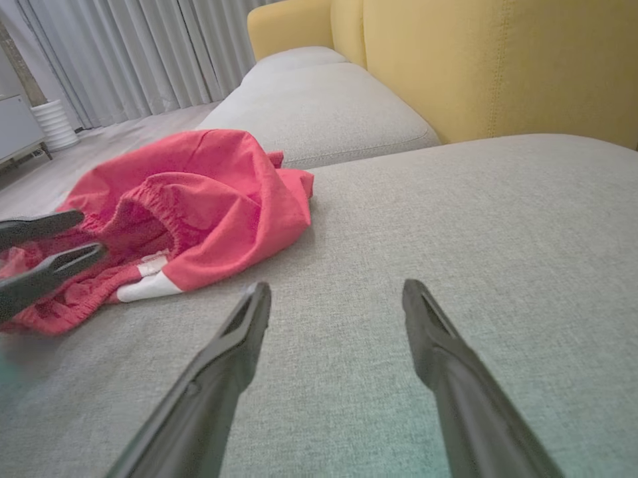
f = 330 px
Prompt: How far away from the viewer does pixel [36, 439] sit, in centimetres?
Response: 15.5 centimetres

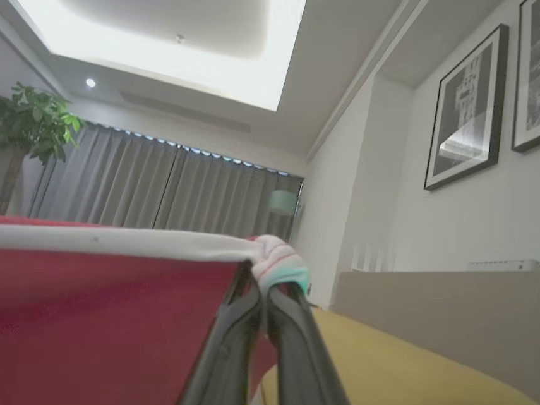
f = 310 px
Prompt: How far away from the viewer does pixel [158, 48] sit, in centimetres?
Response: 287.9 centimetres

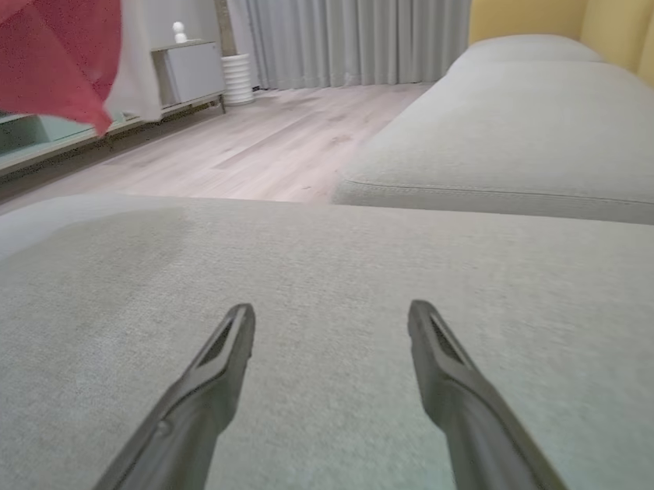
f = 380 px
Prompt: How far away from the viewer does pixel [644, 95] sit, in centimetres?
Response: 75.0 centimetres

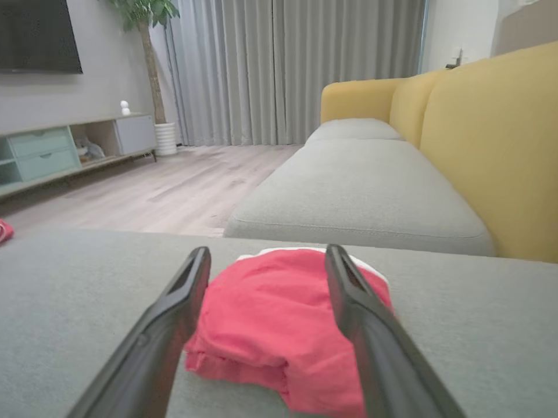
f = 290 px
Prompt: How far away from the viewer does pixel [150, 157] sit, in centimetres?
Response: 334.6 centimetres

